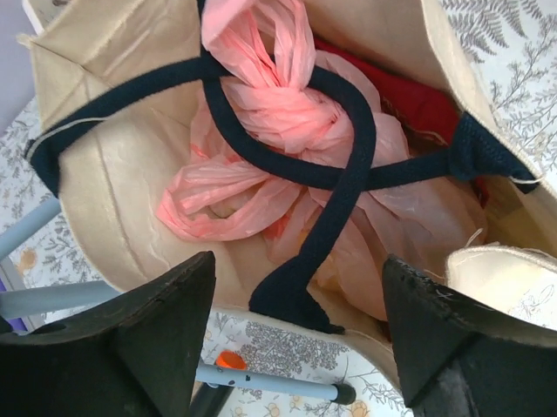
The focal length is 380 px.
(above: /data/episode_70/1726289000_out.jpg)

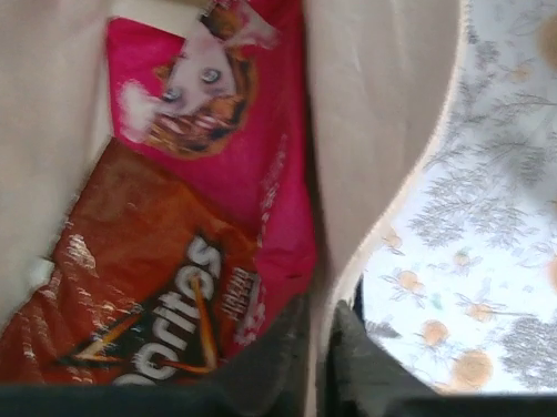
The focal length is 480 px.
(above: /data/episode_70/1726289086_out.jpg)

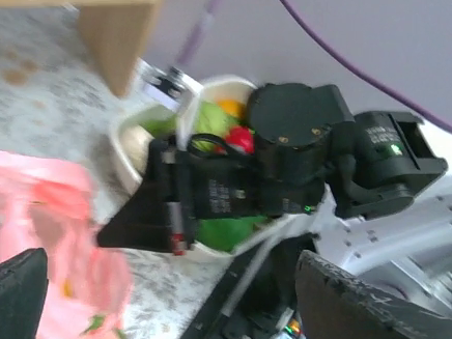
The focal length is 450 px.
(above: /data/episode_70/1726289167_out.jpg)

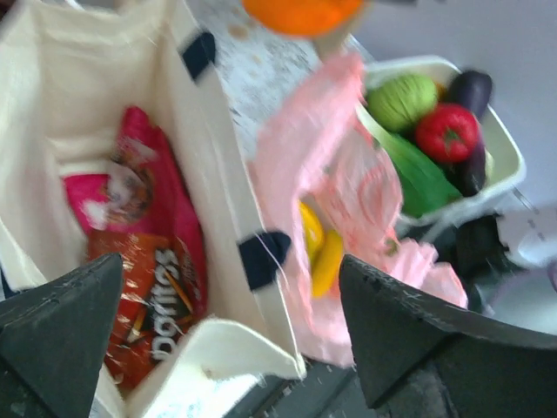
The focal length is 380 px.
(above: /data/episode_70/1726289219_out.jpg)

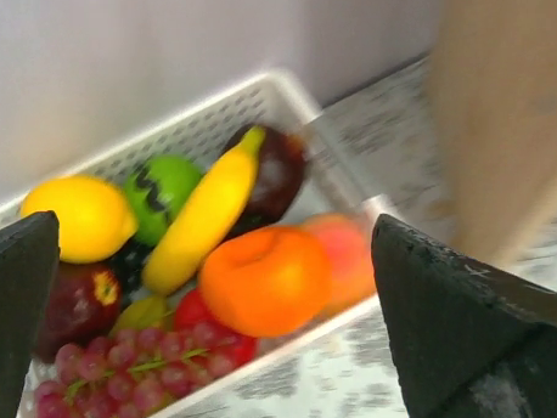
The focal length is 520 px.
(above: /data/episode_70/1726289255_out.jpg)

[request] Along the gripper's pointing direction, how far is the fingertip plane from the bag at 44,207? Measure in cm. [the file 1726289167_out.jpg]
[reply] 15.3
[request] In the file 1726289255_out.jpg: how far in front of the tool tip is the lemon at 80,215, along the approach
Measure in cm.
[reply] 13.0
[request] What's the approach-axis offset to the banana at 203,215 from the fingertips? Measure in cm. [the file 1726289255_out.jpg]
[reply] 12.2
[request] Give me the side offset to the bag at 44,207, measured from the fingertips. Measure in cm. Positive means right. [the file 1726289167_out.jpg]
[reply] -10.7
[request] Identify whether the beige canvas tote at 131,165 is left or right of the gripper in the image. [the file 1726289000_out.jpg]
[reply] left
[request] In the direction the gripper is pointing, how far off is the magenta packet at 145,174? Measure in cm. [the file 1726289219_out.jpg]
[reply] 25.6
